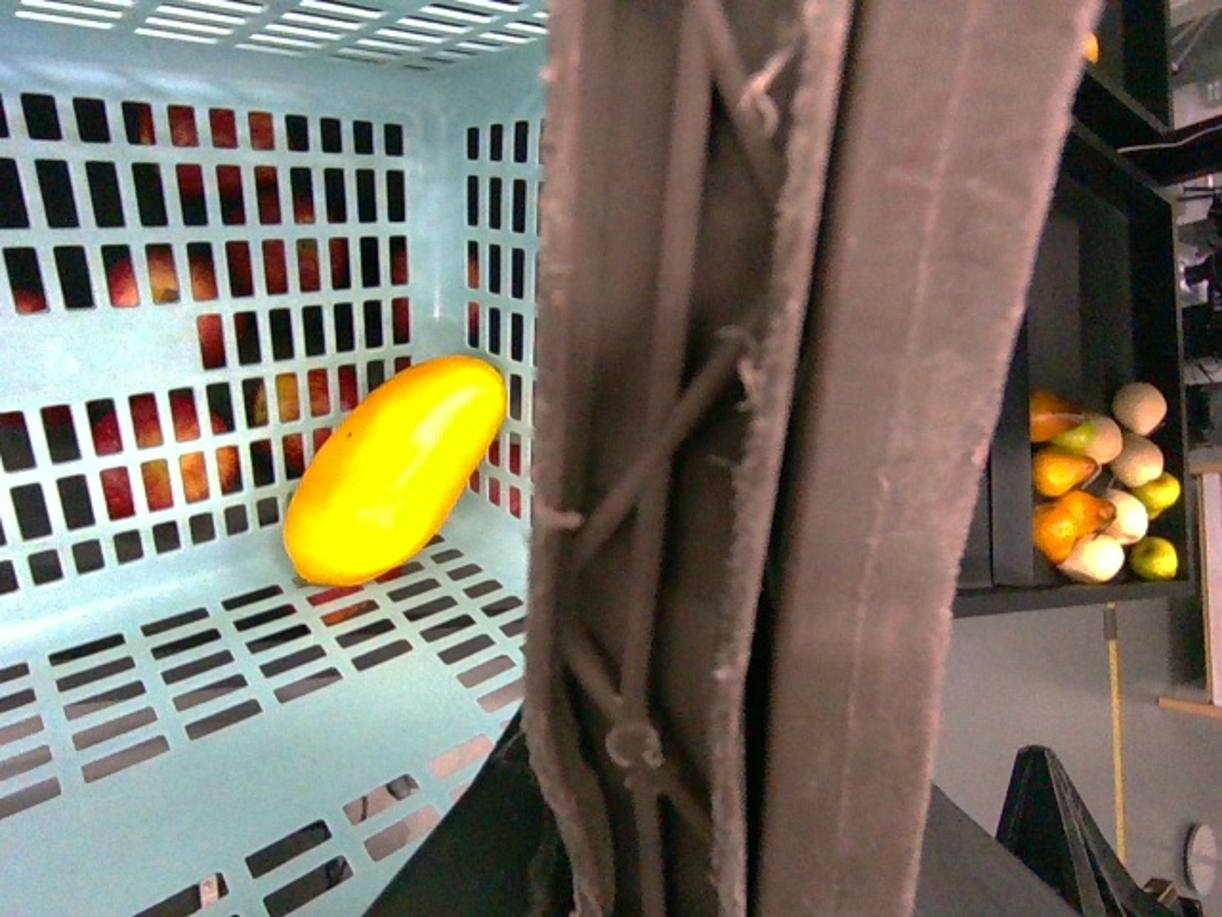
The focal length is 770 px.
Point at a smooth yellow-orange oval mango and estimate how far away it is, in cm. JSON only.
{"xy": [384, 482], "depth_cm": 29.6}
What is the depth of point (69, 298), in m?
0.261
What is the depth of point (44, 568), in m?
0.279
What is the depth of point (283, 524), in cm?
30.6
